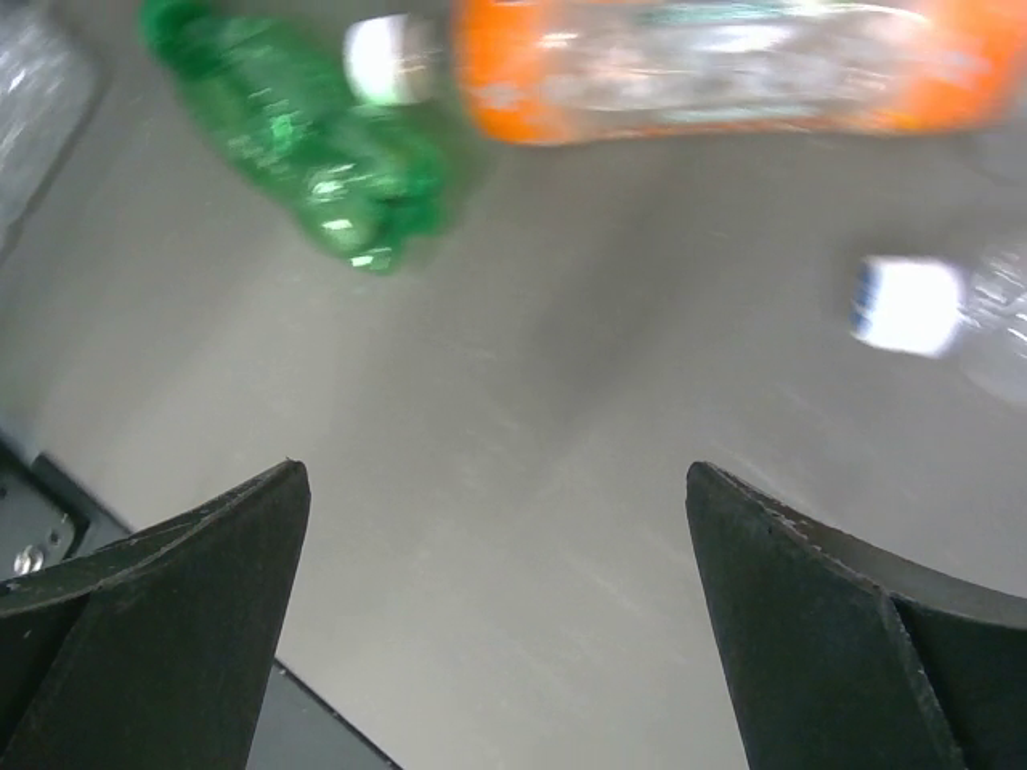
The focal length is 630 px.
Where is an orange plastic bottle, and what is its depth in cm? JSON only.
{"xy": [548, 71], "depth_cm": 20.1}
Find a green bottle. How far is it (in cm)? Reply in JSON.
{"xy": [358, 175], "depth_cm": 22.7}
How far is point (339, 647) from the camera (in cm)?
32.2
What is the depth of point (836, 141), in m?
0.238
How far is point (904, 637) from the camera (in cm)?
6.8
